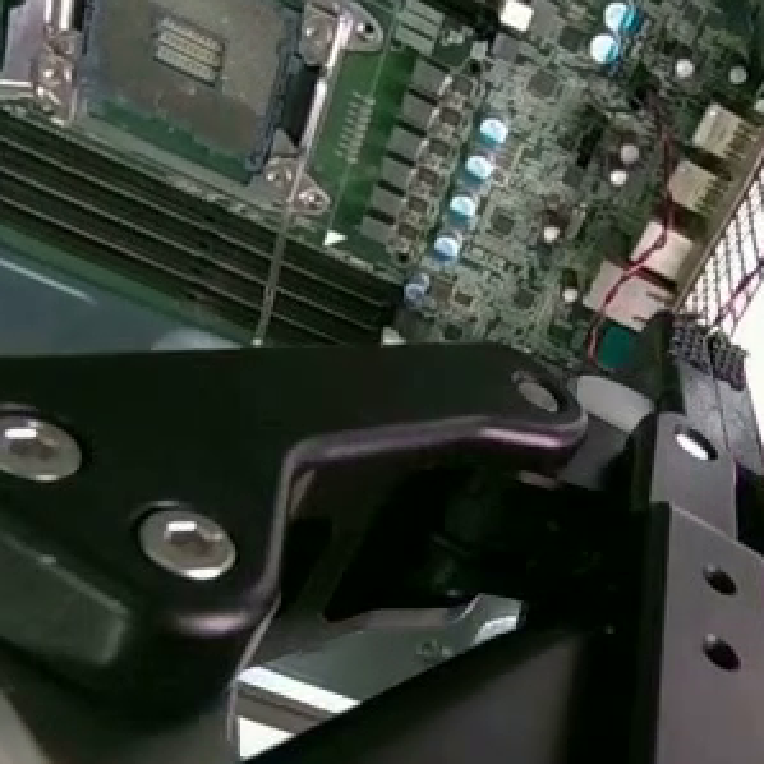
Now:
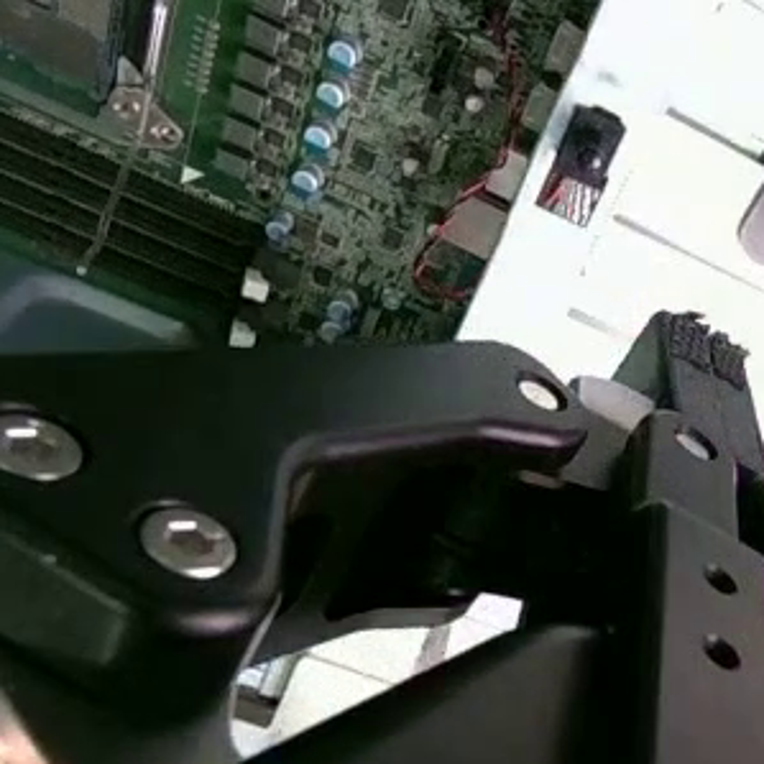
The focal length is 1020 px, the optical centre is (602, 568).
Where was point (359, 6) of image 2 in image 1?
[510, 84]
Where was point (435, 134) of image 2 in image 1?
[573, 202]
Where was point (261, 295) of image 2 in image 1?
hidden
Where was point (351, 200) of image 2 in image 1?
[487, 263]
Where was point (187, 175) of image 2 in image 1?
[330, 238]
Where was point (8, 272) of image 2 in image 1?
[152, 328]
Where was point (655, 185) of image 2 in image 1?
out of view
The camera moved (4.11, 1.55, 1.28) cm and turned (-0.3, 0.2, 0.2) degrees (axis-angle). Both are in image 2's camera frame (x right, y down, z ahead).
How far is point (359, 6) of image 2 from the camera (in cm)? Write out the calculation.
Match in image 1: (510, 84)
Lens distortion: too large to triangulate
Depth ~ 29.1 cm
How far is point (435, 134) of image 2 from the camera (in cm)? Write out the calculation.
Match in image 1: (573, 202)
Lens distortion: small
Corrected for the turn = (573, 202) rotated by (0.3, -0.2, -0.2) degrees = (568, 196)
Shift in x = 568 - 435 = 133 px
Pixels from centre = 568 - 602 = -34 px
Depth = (focal length * move right - pixels from centre * move ahead) / shift = (1020 * 4.11 - (-34) * 1.28) / 133 = (4192.2 - (-43.52)) / 133 = 4235.72 / 133 = 31.8 cm
